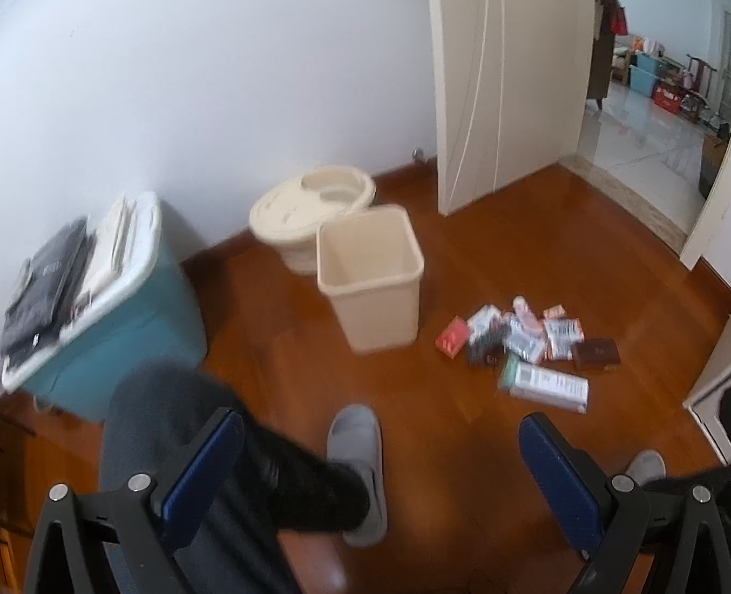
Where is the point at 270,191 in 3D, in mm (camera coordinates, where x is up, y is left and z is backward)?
(361, 326, -1089)

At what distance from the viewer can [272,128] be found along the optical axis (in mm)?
956

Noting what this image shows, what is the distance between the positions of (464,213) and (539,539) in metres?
1.067

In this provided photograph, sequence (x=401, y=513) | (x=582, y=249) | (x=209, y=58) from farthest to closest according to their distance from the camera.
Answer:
(x=582, y=249) → (x=209, y=58) → (x=401, y=513)

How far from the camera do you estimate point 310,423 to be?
2.467ft

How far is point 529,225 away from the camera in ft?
3.677

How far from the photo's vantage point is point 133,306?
633mm

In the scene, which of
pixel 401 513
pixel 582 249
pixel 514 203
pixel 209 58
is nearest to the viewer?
pixel 401 513

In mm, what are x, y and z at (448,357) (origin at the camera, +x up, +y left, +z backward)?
(-150, -208, -824)

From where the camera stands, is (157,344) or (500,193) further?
(500,193)

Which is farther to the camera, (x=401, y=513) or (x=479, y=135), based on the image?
(x=479, y=135)

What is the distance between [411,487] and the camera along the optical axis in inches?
24.80

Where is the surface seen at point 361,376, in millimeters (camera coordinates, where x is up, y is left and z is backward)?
(-194, 9, -819)

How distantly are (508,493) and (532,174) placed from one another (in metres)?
1.337

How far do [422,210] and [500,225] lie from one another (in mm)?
293

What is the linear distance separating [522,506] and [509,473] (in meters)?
0.083

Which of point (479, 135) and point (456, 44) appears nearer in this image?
point (456, 44)

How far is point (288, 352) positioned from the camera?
88.9cm

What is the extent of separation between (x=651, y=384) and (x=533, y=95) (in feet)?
3.624

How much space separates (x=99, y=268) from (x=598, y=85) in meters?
3.308

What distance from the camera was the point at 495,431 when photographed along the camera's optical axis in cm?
68.6

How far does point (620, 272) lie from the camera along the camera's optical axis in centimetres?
94.6

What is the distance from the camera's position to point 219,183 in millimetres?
992
